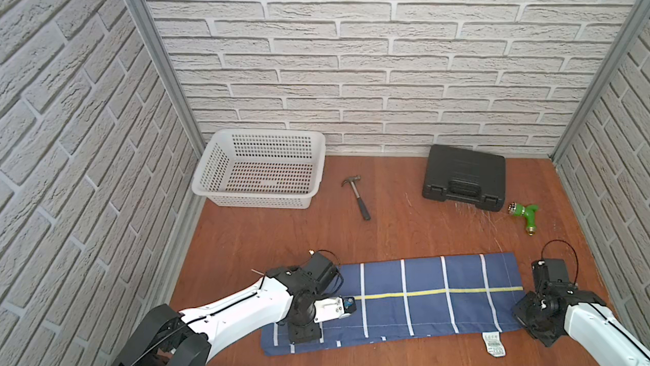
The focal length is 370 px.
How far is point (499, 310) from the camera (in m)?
0.897
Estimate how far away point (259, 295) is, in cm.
56.8
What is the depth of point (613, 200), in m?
0.994
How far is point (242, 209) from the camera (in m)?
1.090
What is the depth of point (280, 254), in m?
1.000
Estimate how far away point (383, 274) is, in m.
0.954
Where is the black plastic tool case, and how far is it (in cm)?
(455, 175), 111.4 cm
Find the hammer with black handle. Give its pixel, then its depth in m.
(352, 180), 1.150 m
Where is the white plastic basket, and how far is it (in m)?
(247, 167), 1.190 m
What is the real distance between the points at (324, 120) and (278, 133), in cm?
15.2
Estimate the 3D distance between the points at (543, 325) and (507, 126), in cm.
66.3
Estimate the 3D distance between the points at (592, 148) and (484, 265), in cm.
50.2
